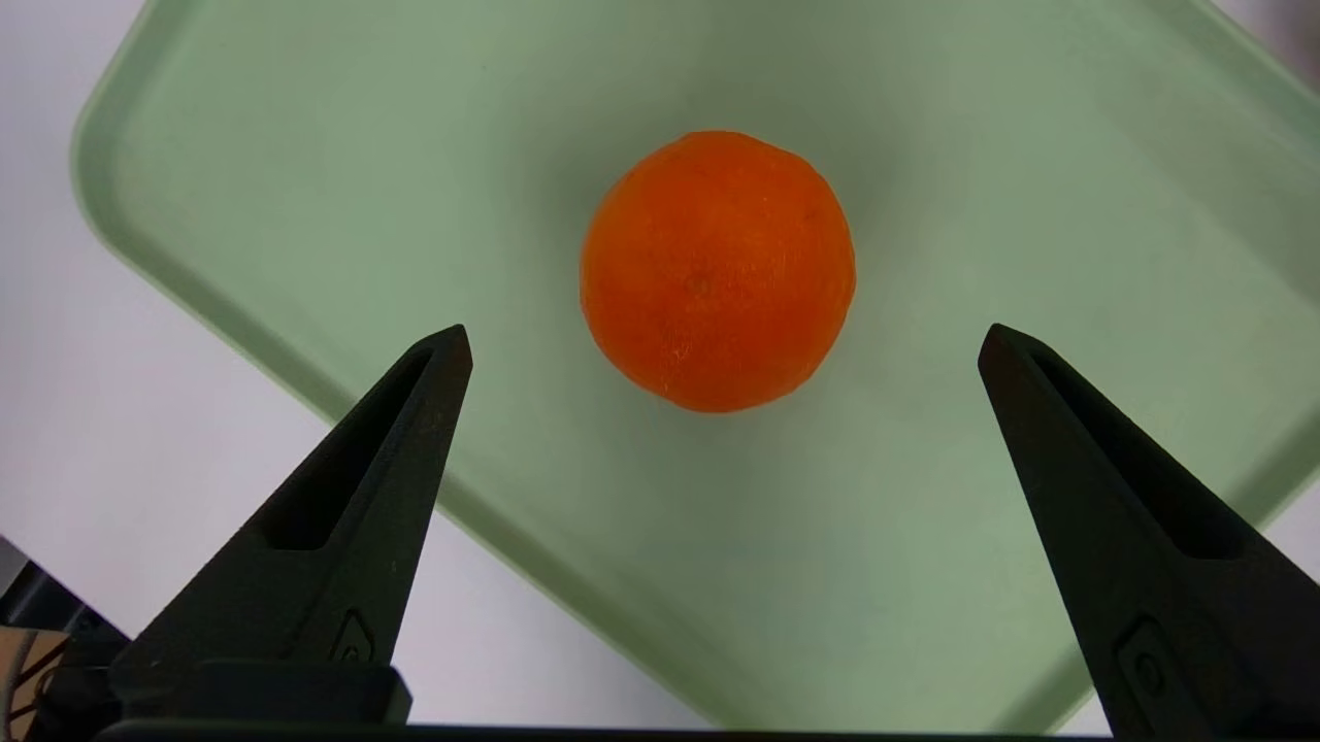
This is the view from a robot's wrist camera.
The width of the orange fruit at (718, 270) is 6.8 centimeters.
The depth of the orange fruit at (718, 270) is 15.3 centimeters.
